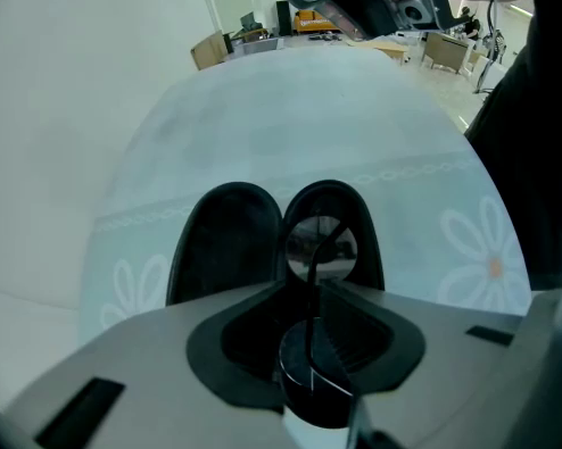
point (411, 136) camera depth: 16 cm.
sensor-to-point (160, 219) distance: 19 cm.
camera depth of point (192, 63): 73 cm.
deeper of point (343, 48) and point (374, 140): Point (343, 48).
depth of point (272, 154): 19 cm.
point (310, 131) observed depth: 19 cm.
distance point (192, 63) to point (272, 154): 118 cm.
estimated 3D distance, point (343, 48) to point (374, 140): 37 cm.
